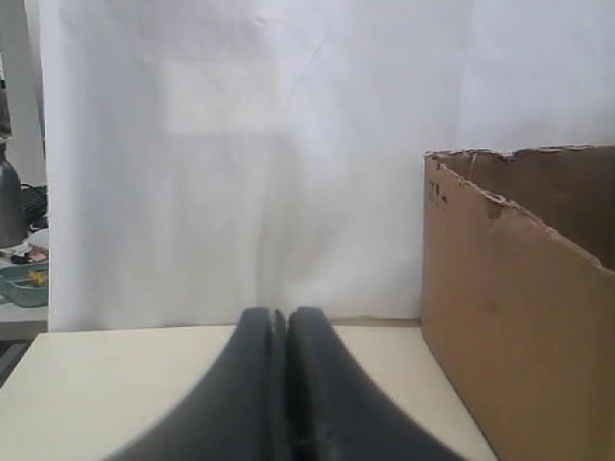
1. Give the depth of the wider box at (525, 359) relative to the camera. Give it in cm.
around 44.1 centimetres
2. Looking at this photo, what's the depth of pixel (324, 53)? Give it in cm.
around 61.1 centimetres
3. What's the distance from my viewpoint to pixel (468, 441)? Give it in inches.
around 20.7 inches
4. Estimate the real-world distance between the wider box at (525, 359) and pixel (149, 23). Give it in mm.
around 436 millimetres
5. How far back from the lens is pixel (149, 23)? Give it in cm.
around 59.0 centimetres
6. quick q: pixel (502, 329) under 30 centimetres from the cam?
nope
